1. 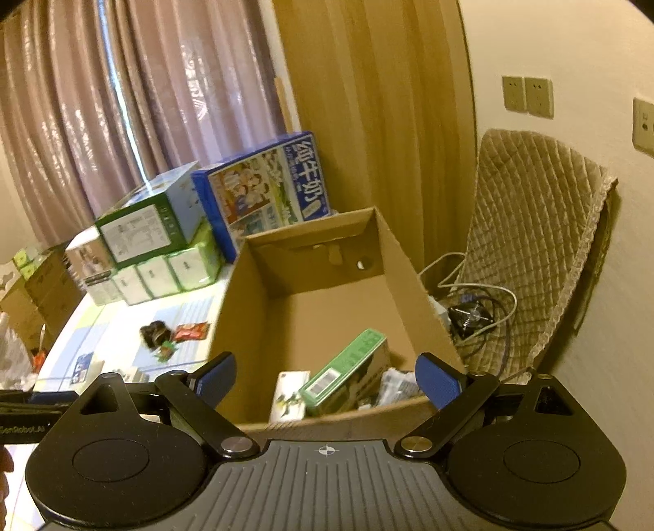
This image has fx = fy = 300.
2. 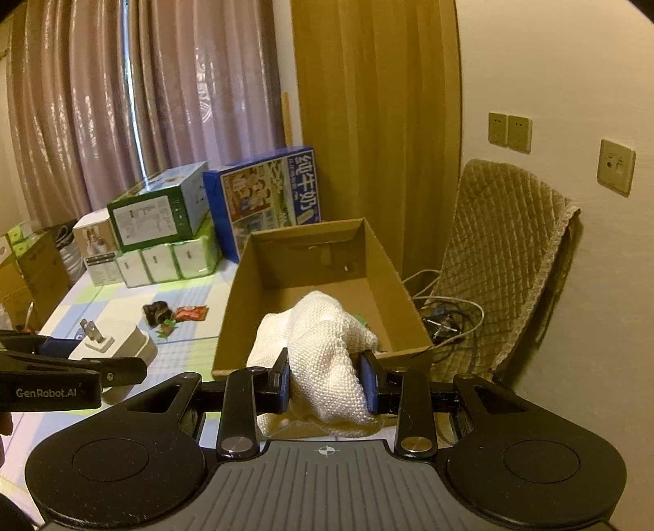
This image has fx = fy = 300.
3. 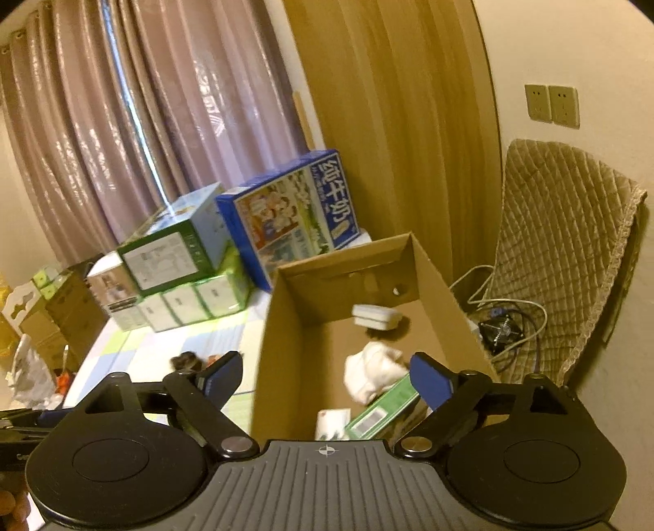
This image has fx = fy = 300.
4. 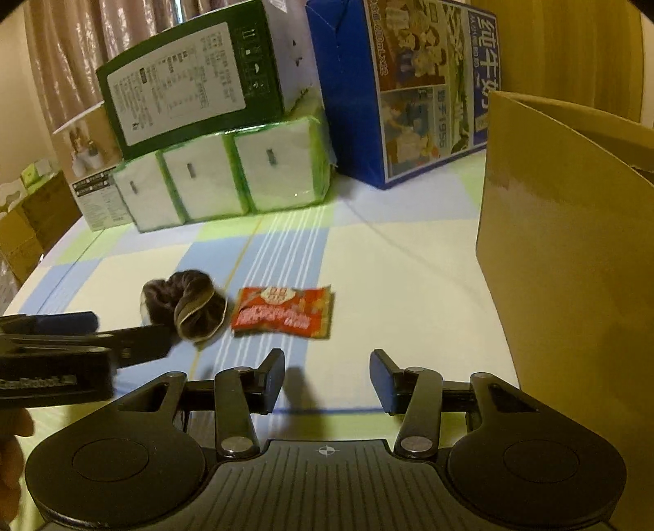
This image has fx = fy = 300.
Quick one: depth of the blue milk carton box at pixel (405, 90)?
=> 27.7 cm.
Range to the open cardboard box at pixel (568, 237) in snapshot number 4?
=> 9.0 cm.
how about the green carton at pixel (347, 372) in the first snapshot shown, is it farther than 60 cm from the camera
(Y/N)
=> N.
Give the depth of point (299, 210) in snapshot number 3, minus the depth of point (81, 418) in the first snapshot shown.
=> 58.9 cm.
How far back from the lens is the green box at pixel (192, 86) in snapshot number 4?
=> 24.0 cm.
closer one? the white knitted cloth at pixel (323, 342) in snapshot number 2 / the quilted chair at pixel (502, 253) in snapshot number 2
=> The white knitted cloth.
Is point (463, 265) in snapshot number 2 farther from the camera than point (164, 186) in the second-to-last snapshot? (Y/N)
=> N.
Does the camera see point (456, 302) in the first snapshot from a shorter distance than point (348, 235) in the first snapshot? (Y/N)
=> N.
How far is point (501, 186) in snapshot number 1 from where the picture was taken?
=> 66.0 cm.
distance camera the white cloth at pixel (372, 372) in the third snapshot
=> 35.2 cm.
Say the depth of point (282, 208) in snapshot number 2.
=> 75.3 cm.
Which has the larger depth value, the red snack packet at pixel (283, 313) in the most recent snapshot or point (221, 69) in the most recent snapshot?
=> Point (221, 69) in the most recent snapshot.
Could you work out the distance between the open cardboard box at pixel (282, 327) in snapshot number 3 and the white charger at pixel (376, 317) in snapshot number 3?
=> 13.4 cm.
